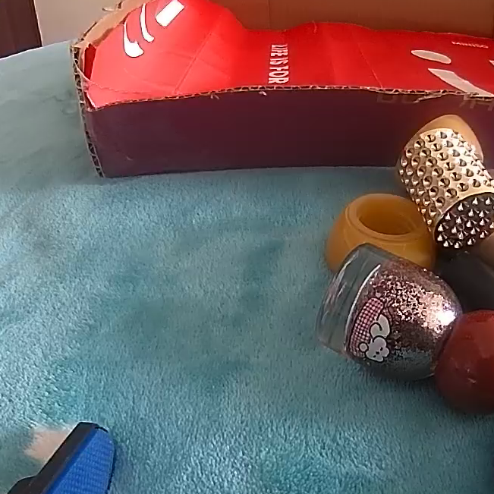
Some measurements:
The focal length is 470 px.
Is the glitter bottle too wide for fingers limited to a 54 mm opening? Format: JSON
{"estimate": false}
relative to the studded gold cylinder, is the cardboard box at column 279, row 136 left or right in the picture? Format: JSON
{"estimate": "left"}
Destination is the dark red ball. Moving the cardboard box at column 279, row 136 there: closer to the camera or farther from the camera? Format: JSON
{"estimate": "closer"}
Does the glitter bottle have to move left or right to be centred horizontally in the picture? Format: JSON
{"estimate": "left"}
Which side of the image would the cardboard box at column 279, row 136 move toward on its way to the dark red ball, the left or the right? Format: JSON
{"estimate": "right"}
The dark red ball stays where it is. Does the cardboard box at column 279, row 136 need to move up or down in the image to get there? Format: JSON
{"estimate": "down"}
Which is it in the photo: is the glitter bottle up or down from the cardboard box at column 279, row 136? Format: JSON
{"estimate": "down"}
